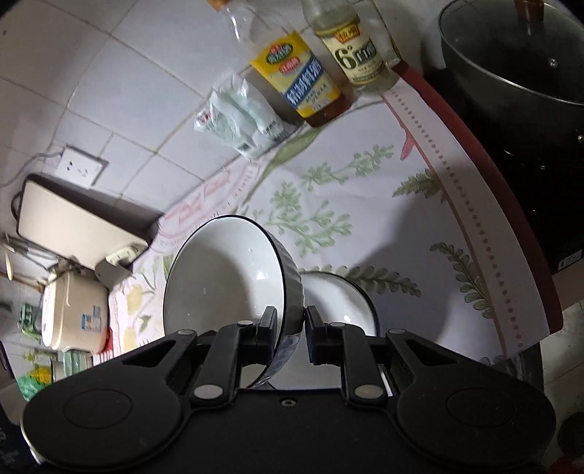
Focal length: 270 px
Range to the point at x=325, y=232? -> 0.347 m
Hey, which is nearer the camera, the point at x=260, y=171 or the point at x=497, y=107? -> the point at x=497, y=107
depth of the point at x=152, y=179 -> 0.509 m
